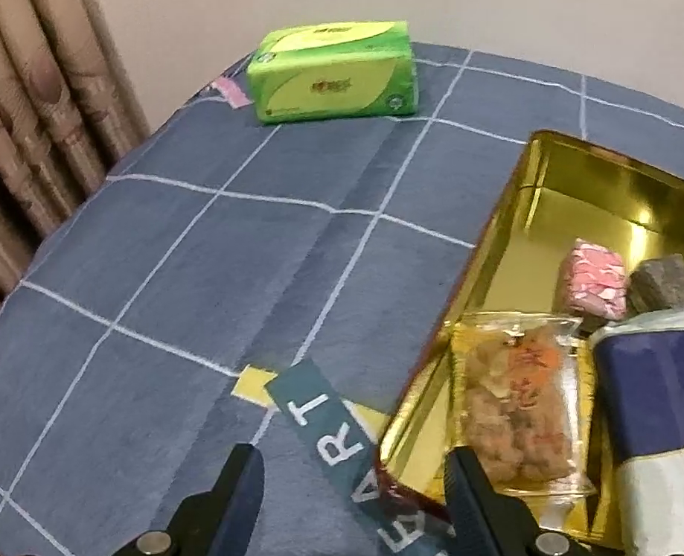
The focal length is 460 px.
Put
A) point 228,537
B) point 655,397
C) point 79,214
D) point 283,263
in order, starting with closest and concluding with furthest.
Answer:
point 228,537, point 655,397, point 283,263, point 79,214

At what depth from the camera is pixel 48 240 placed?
32.5 cm

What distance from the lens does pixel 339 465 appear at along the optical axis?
187 millimetres

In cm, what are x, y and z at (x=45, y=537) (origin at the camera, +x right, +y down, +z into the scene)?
(-15.6, 12.7, 17.1)

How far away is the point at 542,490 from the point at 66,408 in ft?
0.81

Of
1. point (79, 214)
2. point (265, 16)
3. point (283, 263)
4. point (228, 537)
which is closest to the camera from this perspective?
point (228, 537)

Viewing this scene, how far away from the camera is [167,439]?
204mm

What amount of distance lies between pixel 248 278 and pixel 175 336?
0.06 m

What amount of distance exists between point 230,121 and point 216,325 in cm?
23.0

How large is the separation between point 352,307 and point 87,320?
0.560 ft

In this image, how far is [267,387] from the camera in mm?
215

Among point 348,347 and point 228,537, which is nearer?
point 228,537

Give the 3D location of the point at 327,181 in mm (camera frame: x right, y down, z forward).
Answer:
(-11, -68, 317)

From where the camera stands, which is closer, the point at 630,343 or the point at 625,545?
the point at 625,545

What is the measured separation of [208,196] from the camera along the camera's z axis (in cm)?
32.6

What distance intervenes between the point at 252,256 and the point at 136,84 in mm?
649

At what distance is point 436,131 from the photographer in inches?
13.55

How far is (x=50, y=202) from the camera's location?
67.0 cm

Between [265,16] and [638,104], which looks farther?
[265,16]

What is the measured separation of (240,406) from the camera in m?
0.21

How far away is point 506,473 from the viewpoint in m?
0.14

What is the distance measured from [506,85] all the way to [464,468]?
15.78 inches

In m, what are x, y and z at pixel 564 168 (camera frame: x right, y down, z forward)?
(0.144, -0.075, 0.269)
